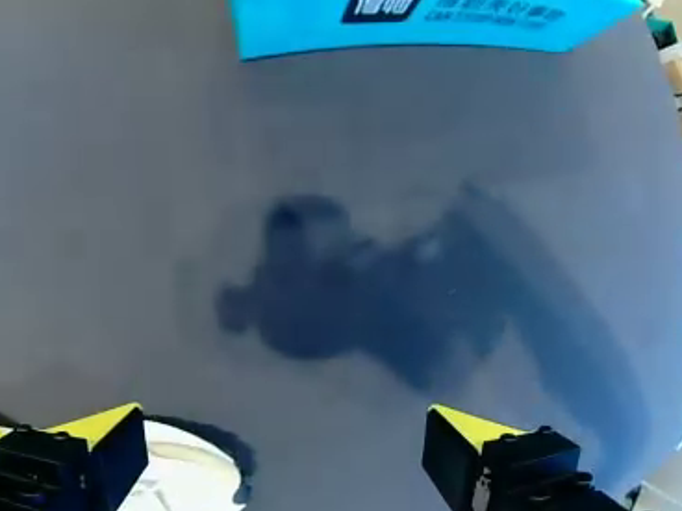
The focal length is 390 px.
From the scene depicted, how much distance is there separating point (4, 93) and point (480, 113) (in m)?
0.453

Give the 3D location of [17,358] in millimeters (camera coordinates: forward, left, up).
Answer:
(250, 284, -91)

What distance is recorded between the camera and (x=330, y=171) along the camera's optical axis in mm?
308

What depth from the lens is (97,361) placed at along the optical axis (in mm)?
269

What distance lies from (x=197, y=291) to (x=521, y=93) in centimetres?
36.4

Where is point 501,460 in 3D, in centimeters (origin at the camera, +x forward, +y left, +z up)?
(7.1, -3.6, -4.3)

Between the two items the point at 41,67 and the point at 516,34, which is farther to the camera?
the point at 516,34

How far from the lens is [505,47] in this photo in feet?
1.127

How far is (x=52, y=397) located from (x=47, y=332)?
0.200ft

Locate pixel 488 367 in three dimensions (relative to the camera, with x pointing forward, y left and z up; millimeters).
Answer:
(344, -143, -104)

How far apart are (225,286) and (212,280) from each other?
0.011 m

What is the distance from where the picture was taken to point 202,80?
283mm

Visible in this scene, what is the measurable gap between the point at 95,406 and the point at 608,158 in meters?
0.598

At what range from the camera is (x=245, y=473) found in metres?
0.297

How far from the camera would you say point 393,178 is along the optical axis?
0.319 meters

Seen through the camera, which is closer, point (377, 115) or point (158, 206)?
point (158, 206)

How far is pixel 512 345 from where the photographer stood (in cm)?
34.9

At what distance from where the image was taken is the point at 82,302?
0.871 ft

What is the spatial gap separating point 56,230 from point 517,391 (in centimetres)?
45.5

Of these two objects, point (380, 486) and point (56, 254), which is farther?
point (380, 486)

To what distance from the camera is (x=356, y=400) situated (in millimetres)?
316
